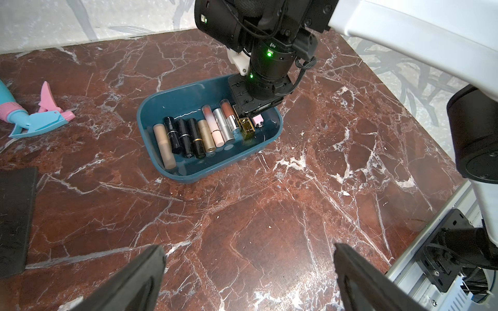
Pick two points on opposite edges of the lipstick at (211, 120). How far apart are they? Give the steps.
Physical size: about 9.5 cm
Edges: (205, 105), (221, 146)
Apparent size = sqrt((221 - 205)^2 + (146 - 105)^2) = 44 px
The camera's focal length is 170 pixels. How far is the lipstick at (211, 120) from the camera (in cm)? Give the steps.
Depth = focal length * physical size / apparent size = 170 * 9.5 / 44 = 36.7 cm
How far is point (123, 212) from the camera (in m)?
0.29
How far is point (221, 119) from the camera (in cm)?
37.2
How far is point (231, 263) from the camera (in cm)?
29.0
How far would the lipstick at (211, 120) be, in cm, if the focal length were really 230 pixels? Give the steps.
Depth = focal length * physical size / apparent size = 230 * 9.5 / 44 = 49.7 cm
